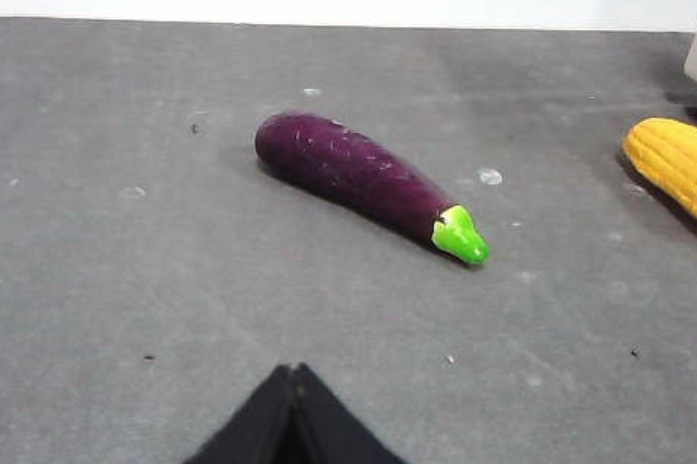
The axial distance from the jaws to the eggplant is 10.8 inches.
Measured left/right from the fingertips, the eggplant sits 1.6 inches to the right.
